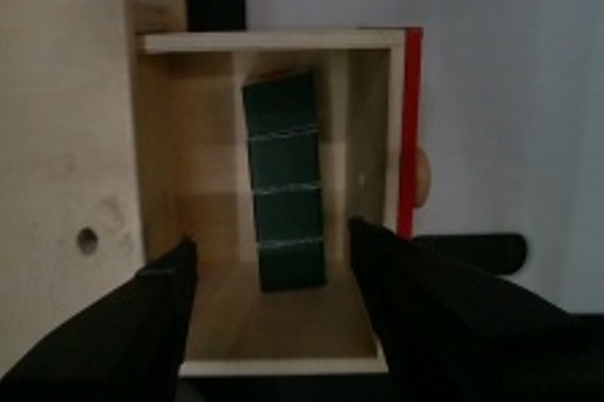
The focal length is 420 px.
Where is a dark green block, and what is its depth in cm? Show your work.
Position in the image: (297, 265)
Edge pixels: (259, 269), (320, 263)
Apparent span = √((320 - 259)² + (269 - 263)²) = 61 px
True span ≈ 3.3 cm
Distance = focal length × true span / apparent span = 420 × 3.3 / 61 = 22.7 cm
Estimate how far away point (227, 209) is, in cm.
25.3
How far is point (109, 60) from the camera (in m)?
0.138
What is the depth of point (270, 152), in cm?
20.9
